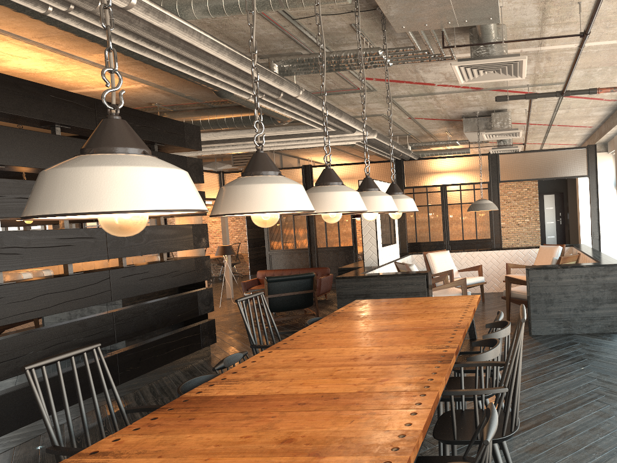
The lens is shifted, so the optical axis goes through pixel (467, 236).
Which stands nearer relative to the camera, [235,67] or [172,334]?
[235,67]

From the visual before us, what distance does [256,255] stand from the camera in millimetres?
16313

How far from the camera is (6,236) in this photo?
3.66 metres

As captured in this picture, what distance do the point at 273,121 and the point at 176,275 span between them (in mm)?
2097

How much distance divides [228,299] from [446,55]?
8.10 m

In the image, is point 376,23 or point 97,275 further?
point 97,275

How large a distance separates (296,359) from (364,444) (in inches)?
48.5

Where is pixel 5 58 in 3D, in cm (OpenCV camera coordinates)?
(-403, -155, 437)

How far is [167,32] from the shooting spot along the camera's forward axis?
3147 mm

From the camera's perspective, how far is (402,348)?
2785 millimetres

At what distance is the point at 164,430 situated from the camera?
1833 millimetres

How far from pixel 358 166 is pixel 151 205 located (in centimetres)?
965

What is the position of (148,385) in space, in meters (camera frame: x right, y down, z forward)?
(-3.17, 1.48, 4.99)

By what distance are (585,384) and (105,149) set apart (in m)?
3.95

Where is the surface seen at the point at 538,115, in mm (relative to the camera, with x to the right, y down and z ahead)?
(1183, -2031, 8412)

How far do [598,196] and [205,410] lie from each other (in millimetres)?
8906

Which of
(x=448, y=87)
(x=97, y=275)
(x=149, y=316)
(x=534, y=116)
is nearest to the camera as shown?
(x=97, y=275)

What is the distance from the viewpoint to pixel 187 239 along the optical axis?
5.66 m

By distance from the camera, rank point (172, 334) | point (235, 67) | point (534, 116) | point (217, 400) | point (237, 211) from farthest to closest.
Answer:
point (534, 116) > point (172, 334) > point (235, 67) > point (217, 400) > point (237, 211)

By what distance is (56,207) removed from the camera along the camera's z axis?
39.5 inches

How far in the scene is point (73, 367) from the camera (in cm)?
214

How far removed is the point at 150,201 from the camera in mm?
1070

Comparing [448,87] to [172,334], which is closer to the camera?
[172,334]
